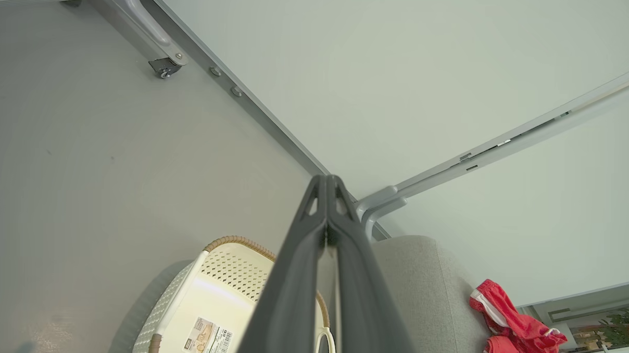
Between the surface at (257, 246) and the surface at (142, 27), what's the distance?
around 57.1cm
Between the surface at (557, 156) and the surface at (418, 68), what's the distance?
around 51.6cm
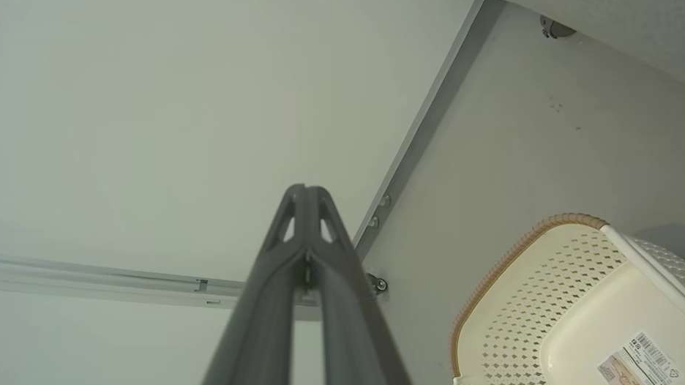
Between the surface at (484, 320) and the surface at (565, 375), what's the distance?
around 12.8cm
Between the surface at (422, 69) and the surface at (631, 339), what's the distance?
around 57.0cm
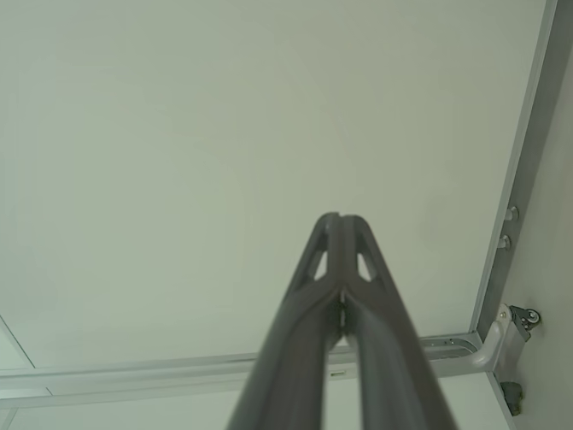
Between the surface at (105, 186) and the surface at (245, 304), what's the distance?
around 42.2cm
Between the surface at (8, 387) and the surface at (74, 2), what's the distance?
around 99.2cm
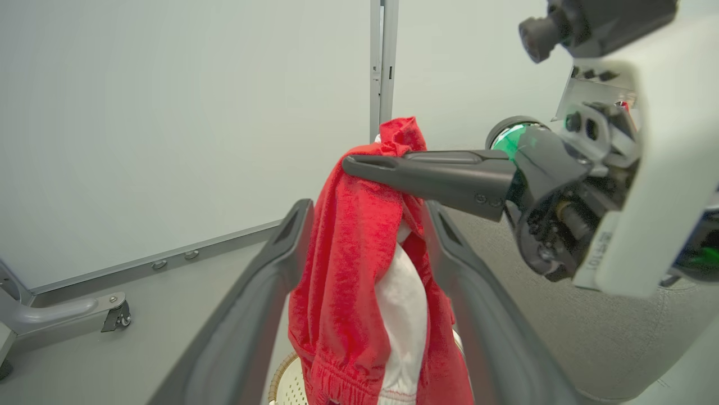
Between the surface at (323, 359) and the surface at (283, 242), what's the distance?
around 10.2cm
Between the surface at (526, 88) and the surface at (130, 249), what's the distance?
around 146.2cm
